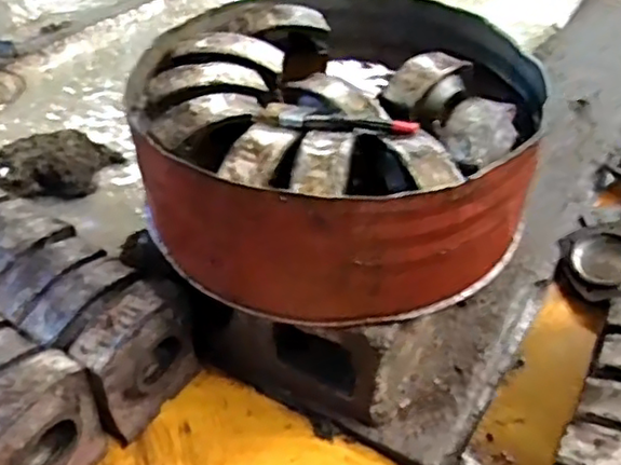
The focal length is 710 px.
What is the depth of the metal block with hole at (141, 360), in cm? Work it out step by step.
Edges: (100, 298), (158, 413)
Real span ≈ 16.9 cm
Apparent span = √((158 - 100)² + (413 - 298)²) = 129 px
Distance = focal length × real span / apparent span = 710 × 16.9 / 129 = 93.0 cm
